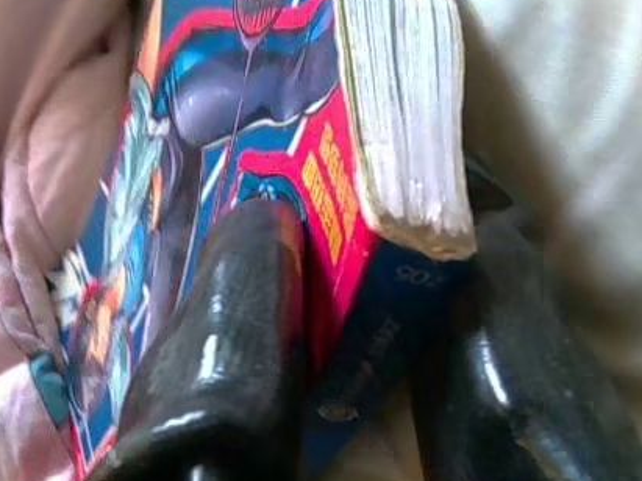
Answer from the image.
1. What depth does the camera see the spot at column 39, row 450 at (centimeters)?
approximately 24.6 centimeters
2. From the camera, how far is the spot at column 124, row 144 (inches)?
approximately 9.7 inches
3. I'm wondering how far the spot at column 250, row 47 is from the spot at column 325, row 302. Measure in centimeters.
approximately 8.6 centimeters
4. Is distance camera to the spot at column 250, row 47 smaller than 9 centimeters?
no
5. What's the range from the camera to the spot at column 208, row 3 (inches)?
approximately 6.7 inches
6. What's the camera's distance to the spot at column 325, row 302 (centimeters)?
approximately 7.3 centimeters
